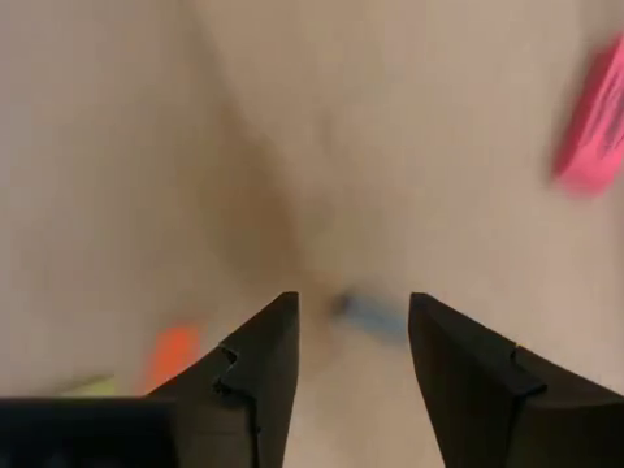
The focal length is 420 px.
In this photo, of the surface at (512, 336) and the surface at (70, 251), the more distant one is the surface at (512, 336).
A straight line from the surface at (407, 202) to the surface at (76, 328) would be 0.100 metres long.
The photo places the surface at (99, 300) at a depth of 0.113 metres.
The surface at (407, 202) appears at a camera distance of 0.128 metres.
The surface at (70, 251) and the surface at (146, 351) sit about 0.034 metres from each other.
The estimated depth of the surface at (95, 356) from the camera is 0.116 metres.
